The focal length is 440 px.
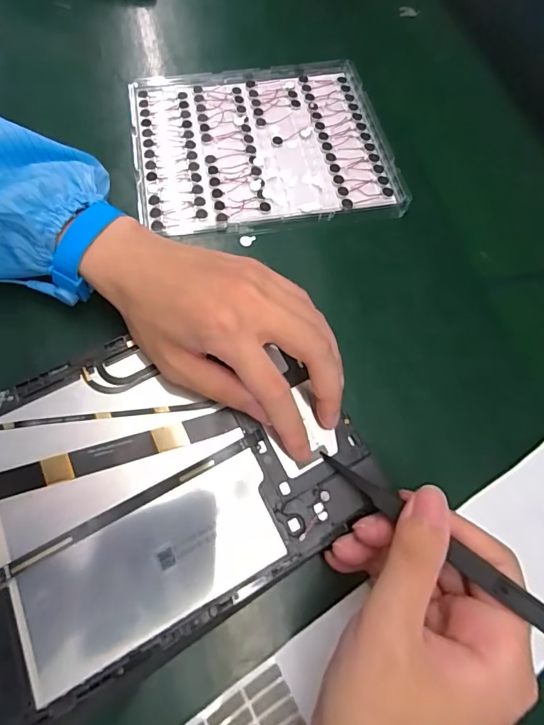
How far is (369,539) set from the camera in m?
0.256

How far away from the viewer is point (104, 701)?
238 millimetres

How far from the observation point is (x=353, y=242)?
341 mm

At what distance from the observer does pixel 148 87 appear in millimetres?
344

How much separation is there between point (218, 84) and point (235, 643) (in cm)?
40.5

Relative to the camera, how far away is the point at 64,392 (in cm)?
25.9

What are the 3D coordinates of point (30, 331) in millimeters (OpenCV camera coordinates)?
(-170, -24, 293)

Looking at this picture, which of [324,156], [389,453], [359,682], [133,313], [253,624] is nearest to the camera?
[359,682]

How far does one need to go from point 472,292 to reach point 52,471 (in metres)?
0.304

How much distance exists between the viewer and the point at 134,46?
1.203 feet

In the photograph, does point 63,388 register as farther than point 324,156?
No

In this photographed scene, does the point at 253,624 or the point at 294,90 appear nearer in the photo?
the point at 253,624

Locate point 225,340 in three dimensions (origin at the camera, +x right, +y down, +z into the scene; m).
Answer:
(-0.025, -0.015, 0.225)

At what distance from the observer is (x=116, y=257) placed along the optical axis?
247 millimetres

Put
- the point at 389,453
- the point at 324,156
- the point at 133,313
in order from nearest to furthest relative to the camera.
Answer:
the point at 133,313, the point at 389,453, the point at 324,156

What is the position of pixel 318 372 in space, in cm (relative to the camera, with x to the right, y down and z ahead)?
(2.1, 0.0, 24.6)

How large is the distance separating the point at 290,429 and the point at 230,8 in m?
0.452

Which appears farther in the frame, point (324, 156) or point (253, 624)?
point (324, 156)

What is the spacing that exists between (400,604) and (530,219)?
13.15 inches

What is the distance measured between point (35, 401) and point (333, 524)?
17.7 centimetres

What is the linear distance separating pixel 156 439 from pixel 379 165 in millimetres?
275

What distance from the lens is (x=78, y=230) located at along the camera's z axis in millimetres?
249

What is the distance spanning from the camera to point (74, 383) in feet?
0.858
